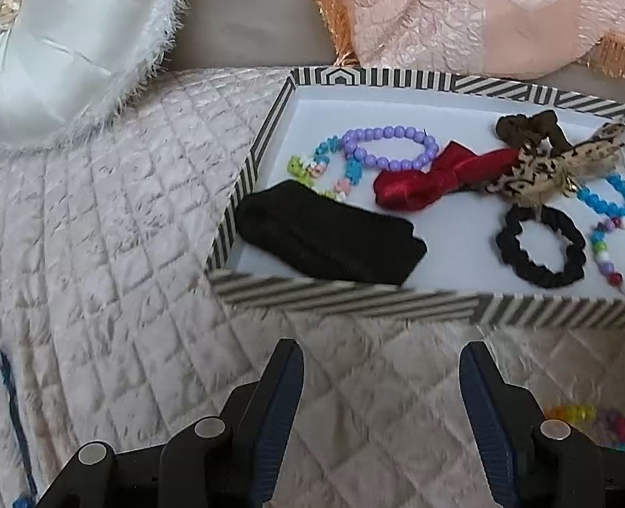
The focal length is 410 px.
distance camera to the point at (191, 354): 23.0cm
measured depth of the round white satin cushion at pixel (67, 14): 31.3cm
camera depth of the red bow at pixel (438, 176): 26.3cm
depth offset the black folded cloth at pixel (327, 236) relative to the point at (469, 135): -8.8cm
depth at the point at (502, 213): 26.5cm
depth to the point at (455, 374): 20.4cm
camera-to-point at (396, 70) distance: 33.4cm
